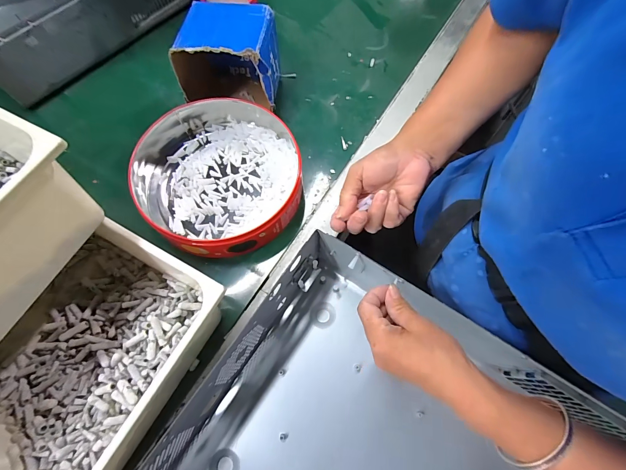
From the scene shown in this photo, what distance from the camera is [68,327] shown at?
0.386 meters

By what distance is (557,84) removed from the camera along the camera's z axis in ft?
0.585

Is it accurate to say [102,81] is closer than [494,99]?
No

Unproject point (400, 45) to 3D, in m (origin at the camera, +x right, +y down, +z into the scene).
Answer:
(0.174, -0.376, 0.613)

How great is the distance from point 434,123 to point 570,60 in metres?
0.138

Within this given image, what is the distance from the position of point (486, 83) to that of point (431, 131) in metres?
0.065

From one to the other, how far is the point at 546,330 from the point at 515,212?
0.086 meters

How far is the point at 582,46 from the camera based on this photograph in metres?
0.166

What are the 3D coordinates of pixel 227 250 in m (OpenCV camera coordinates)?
(-0.120, 0.022, 0.432)

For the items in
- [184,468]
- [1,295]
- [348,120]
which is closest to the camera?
[1,295]

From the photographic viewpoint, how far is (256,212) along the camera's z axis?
478 millimetres

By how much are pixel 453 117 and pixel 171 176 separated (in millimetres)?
415

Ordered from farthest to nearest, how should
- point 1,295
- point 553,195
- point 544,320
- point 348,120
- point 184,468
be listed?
point 348,120, point 184,468, point 1,295, point 544,320, point 553,195

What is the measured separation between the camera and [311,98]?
1.851 ft

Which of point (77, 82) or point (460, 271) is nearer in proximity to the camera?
point (460, 271)

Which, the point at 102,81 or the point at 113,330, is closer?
the point at 113,330

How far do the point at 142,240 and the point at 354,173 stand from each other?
245mm

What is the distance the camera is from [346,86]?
57.3cm

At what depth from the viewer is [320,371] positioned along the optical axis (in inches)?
15.06

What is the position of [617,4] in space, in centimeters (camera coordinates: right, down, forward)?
(15.0, -11.3, 15.2)

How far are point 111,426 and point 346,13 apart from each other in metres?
0.786

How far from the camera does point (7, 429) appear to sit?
13.74 inches

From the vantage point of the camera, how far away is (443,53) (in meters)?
0.595
